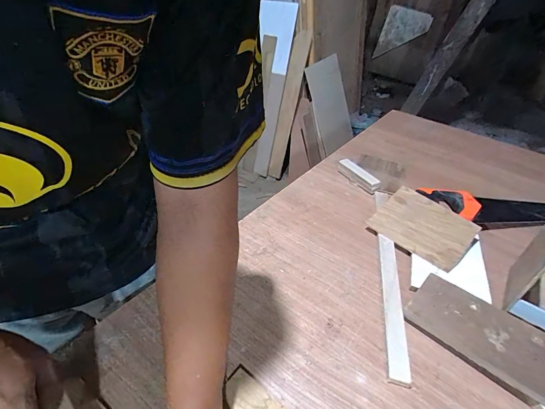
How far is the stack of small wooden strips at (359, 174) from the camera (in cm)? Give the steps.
Edge pixels: (338, 162), (378, 189)
True size ~ 11.6 cm
Size in the image = sqrt((378 - 338)**2 + (189 - 162)**2) = 48 px
Focal length ~ 320 px
Depth = focal length * true size / size in the image = 320 * 11.6 / 48 = 77.3 cm
